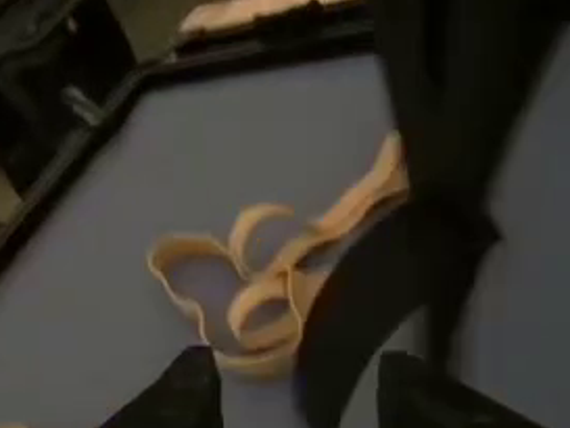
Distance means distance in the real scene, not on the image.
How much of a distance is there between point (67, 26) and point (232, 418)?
216.7 cm

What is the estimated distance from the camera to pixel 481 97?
125mm

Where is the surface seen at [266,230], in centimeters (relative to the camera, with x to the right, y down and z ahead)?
(-1.3, 1.2, 44.2)

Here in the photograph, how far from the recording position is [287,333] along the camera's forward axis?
35.4 cm

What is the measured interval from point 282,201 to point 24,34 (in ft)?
6.810

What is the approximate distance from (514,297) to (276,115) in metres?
0.278

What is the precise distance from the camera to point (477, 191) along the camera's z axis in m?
0.131

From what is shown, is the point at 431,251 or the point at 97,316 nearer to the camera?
the point at 431,251

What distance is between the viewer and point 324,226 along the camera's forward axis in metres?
0.412

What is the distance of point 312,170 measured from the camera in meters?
0.477

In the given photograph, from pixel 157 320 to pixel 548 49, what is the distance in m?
0.320

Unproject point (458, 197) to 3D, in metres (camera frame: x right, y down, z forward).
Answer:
(0.032, -0.003, 0.129)

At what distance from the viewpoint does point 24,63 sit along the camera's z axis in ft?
7.096

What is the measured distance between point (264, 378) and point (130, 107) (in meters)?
0.397

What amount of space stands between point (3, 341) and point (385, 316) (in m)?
0.387

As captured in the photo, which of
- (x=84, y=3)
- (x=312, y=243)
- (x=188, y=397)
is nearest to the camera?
(x=188, y=397)

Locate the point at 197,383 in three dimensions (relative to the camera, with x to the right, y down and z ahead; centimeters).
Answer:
(-1.2, 2.3, 8.9)

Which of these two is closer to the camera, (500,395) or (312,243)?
(500,395)

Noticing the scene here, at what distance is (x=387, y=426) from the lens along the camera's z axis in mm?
100

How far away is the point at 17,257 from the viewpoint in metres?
0.529

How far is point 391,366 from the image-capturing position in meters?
0.101

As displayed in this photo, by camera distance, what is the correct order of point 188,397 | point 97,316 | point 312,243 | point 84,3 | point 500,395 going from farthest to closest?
point 84,3 > point 97,316 > point 312,243 > point 500,395 > point 188,397

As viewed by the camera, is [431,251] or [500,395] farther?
[500,395]
